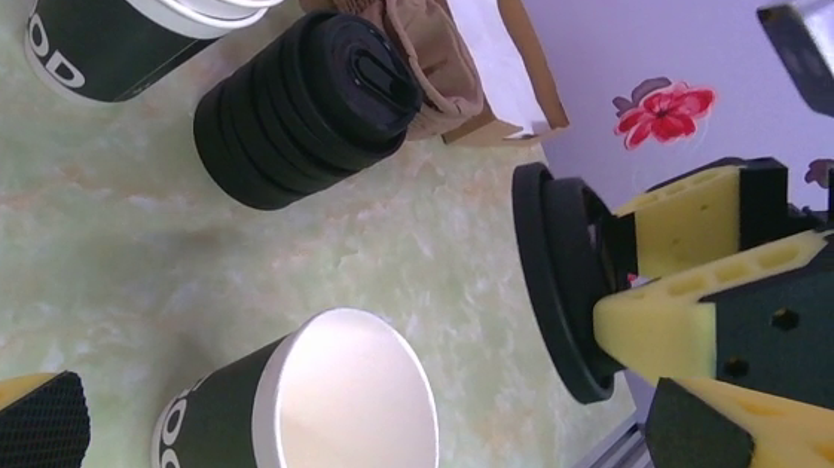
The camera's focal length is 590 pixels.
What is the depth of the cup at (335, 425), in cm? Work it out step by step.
Actual size ~ 12.6 cm
Opposite edges: (156, 425), (436, 425)
Apparent size = 436 - 156 = 280 px
Depth = focal length * actual size / apparent size = 590 * 12.6 / 280 = 26.6 cm
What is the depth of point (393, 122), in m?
0.314
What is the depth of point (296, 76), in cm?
29.0
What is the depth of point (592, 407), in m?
0.599
